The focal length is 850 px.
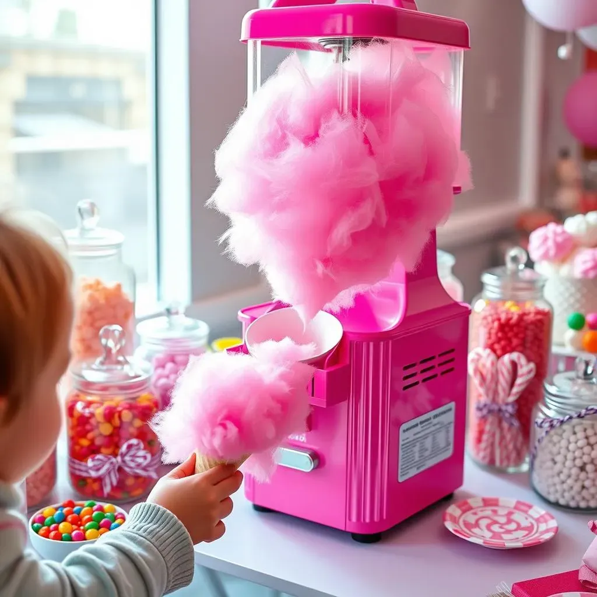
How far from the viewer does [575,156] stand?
3297mm

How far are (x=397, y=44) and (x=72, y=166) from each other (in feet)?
7.14

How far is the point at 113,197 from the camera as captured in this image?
10.3 ft

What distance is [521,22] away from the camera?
2.71 metres

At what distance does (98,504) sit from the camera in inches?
38.3

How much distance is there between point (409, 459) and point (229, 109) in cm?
76

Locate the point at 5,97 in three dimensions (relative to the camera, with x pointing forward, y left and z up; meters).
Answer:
(1.43, 0.49, 0.34)

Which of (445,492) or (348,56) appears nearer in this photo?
(348,56)

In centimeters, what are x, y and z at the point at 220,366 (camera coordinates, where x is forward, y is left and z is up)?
(75, 7, -6)

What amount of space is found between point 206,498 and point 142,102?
1.12 meters

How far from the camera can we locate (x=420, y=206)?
79 cm

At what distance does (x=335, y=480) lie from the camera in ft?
3.03

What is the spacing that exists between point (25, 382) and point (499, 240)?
221 centimetres

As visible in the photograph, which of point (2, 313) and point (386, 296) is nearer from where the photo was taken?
point (2, 313)

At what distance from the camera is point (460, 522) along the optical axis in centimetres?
99

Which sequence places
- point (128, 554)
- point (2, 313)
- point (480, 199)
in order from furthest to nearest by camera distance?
point (480, 199), point (128, 554), point (2, 313)

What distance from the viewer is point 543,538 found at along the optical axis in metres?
0.94

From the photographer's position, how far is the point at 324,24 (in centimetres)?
79

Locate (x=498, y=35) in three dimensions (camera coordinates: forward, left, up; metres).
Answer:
(2.53, -0.60, 0.78)

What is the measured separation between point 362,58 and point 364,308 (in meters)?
0.27

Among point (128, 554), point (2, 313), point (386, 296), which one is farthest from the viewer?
point (386, 296)

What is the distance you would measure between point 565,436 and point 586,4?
2.85 feet

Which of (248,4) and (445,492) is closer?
(445,492)
